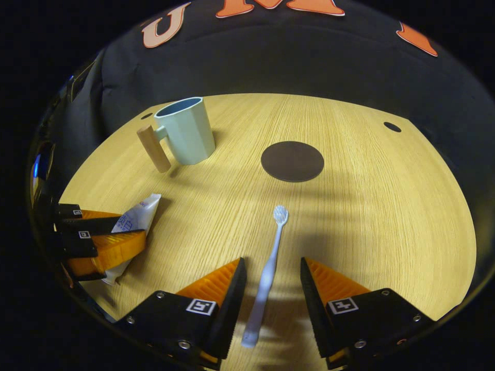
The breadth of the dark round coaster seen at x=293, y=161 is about 9.3 centimetres.
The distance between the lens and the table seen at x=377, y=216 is 16.9 centimetres.
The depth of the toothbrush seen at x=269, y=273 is 13.2 centimetres.
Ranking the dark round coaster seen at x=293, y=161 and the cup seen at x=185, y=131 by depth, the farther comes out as the dark round coaster.
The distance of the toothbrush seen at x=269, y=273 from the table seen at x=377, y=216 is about 14.5 centimetres.
